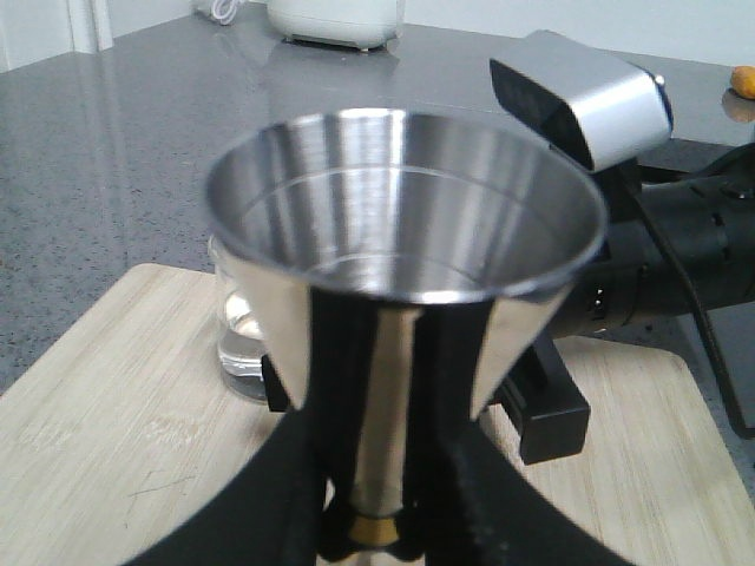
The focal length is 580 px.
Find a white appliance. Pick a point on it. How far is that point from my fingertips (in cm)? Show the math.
Where the fingertips would meet: pixel (376, 424), depth ≈ 11.6 cm
White appliance: pixel (337, 18), depth ≈ 85.8 cm
Forward = object depth - fingertip depth = 85.8 - 11.6 = 74.2 cm
Right of the fingertips ≈ -5.8 cm
Down from the fingertips ≈ -38.7 cm
Distance = √(forward² + right² + down²) = √(74.2² + (-5.8)² + (-38.7)²) = 83.9 cm
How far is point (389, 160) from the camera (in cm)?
10.5
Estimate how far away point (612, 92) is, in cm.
17.1
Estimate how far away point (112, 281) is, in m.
0.32
